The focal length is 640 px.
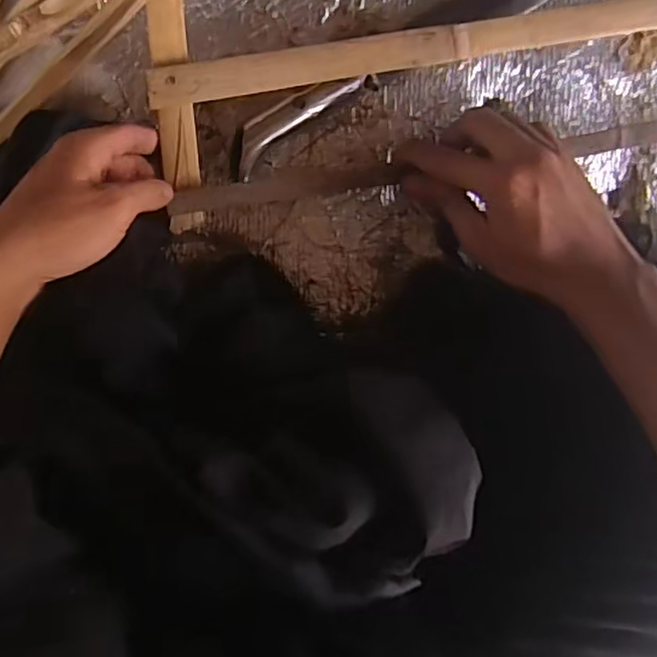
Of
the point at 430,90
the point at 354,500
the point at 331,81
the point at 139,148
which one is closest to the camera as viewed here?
the point at 354,500

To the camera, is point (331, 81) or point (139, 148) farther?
point (331, 81)

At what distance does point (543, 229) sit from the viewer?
15.74 inches

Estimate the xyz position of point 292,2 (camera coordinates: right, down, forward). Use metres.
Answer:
(-0.026, -0.242, 0.440)

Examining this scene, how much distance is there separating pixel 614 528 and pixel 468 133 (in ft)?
0.88

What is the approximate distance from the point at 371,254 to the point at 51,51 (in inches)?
11.16

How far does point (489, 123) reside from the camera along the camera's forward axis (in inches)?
16.57

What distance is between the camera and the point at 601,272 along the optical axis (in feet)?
1.31

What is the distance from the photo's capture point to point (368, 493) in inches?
13.60

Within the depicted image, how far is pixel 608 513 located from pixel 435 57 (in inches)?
12.41

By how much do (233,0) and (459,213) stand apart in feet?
0.73

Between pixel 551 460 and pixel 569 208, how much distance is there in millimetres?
166

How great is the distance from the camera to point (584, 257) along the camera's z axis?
1.313 ft

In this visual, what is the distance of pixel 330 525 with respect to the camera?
331 mm

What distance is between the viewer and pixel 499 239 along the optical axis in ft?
1.37

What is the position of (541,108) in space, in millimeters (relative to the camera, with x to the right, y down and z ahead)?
(162, -172, 496)

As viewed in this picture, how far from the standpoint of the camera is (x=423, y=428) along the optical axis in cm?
37.3

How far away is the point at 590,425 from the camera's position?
46.5cm

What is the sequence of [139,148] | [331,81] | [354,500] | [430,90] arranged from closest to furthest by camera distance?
1. [354,500]
2. [139,148]
3. [331,81]
4. [430,90]

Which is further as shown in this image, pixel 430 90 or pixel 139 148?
pixel 430 90

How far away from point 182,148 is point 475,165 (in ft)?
0.62

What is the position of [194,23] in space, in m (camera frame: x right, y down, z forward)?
(-0.098, -0.224, 0.431)

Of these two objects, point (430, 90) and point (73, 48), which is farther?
point (430, 90)
